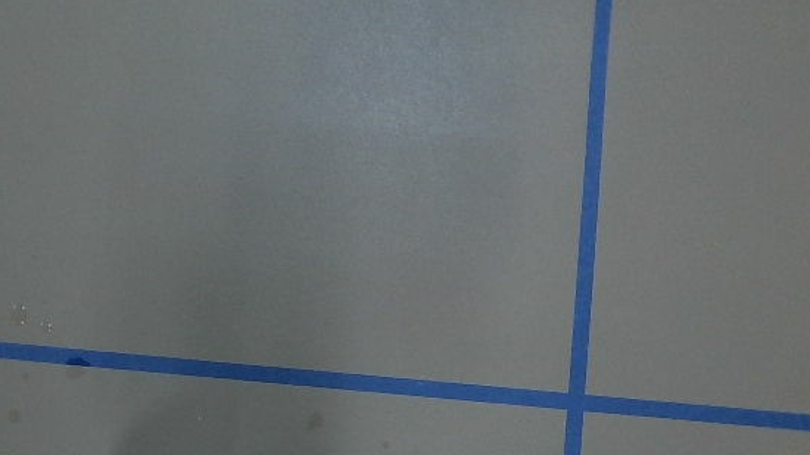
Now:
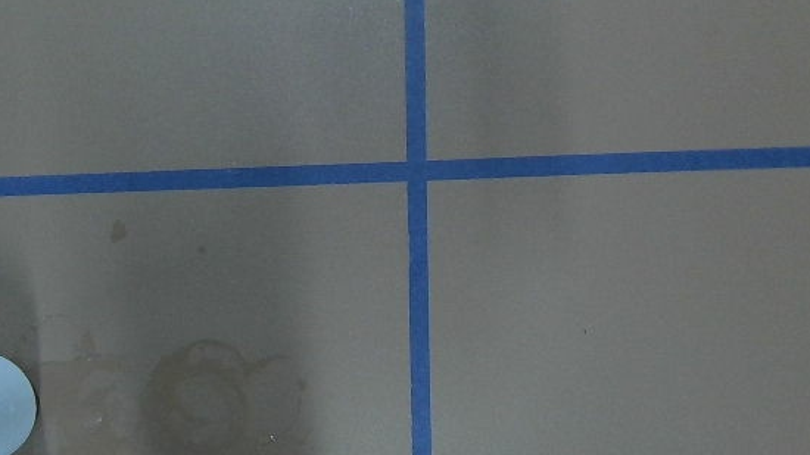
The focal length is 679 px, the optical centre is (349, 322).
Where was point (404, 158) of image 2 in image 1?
[566, 389]
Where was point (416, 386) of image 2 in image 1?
out of view
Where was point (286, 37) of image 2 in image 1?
[477, 279]
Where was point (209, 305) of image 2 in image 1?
out of view
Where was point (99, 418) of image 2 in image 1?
out of view
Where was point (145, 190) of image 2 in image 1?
[343, 389]
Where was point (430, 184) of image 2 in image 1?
[586, 414]
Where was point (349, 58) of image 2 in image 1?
[528, 302]
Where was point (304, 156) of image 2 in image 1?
[482, 378]
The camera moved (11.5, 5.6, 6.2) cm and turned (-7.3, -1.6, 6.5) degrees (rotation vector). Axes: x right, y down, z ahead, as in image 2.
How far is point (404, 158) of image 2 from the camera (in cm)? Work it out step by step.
In image 1: (566, 389)
Lens distortion: small
Without the rotation = (566, 389) rotated by (7.3, 1.6, -6.5) degrees = (588, 276)
Shift in x = 588 − 404 = 184 px
Pixels from centre = 588 − 349 = 239 px
Depth = (focal length × move right − pixels from centre × move ahead) / shift = (679 × 11.5 − 239 × 6.2) / 184 = (7808.5 − 1481.8) / 184 = 6326.7 / 184 = 34.4 cm
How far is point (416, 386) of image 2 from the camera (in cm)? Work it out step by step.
In image 1: out of view, so can't triangulate
Estimated depth ≈ 34.8 cm
